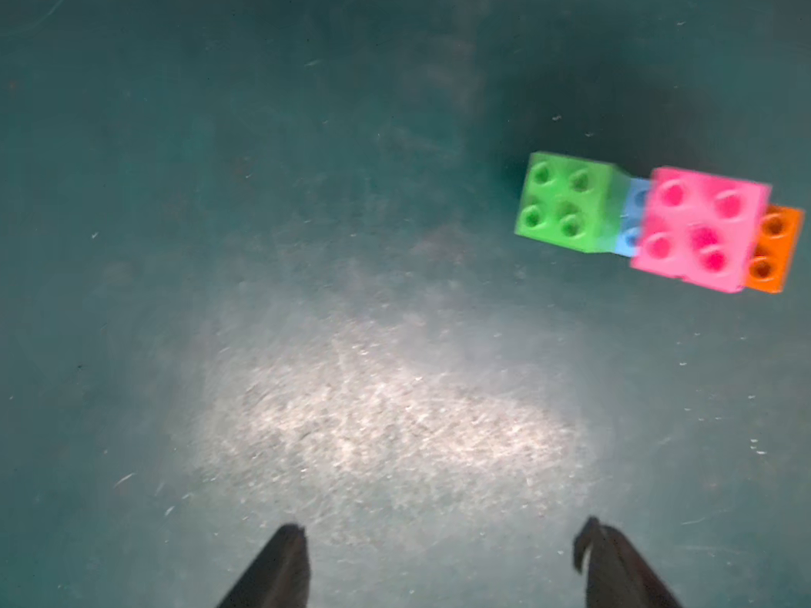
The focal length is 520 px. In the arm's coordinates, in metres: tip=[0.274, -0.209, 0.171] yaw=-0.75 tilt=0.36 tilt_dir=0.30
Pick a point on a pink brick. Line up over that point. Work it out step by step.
Pink brick: at (701, 223)
Spot straight below the gripper: (386, 328)
Gap right in the picture ≈ 0.099 m
Gap up in the picture ≈ 0.051 m
Picture right, in the arm's axes = (cos(yaw), sin(yaw)) = (cos(-0.75), sin(-0.75)) = (0.732, -0.682)
Picture up, in the arm's axes = (-sin(yaw), cos(yaw)) = (0.682, 0.732)
Move = gap right × picture right + gap up × picture up = 0.099 × (0.732, -0.682) + 0.051 × (0.682, 0.732) = (0.107, -0.030) m
Goal = tip + move = (0.274, -0.209) + (0.107, -0.030) = (0.381, -0.239) m
Distance to move = √(0.107² + (-0.030)²) = 0.111 m
Lined up before the move (within 0.02 m)? 0.111 ≥ 0.02, so no
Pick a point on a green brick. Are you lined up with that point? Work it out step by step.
Green brick: at (572, 200)
Spot straight below the gripper: (386, 328)
Gap right in the picture ≈ 0.066 m
Gap up in the picture ≈ 0.058 m
Picture right, in the arm's axes = (cos(yaw), sin(yaw)) = (cos(-0.75), sin(-0.75)) = (0.732, -0.682)
Picture up, in the arm's axes = (-sin(yaw), cos(yaw)) = (0.682, 0.732)
Move = gap right × picture right + gap up × picture up = 0.066 × (0.732, -0.682) + 0.058 × (0.682, 0.732) = (0.088, -0.003) m
Goal = tip + move = (0.274, -0.209) + (0.088, -0.003) = (0.362, -0.212) m
Distance to move = √(0.088² + (-0.003)²) = 0.088 m
Lined up (within 0.02 m)? 0.088 ≥ 0.02, so no
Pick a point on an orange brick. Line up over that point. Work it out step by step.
Orange brick: at (783, 220)
Spot straight below the gripper: (386, 328)
Gap right in the picture ≈ 0.147 m
Gap up in the picture ≈ 0.051 m
Picture right, in the arm's axes = (cos(yaw), sin(yaw)) = (cos(-0.75), sin(-0.75)) = (0.732, -0.682)
Picture up, in the arm's axes = (-sin(yaw), cos(yaw)) = (0.682, 0.732)
Move = gap right × picture right + gap up × picture up = 0.147 × (0.732, -0.682) + 0.051 × (0.682, 0.732) = (0.142, -0.063) m
Goal = tip + move = (0.274, -0.209) + (0.142, -0.063) = (0.416, -0.272) m
Distance to move = √(0.142² + (-0.063)²) = 0.155 m
Lined up before the move (within 0.02 m)? 0.155 ≥ 0.02, so no
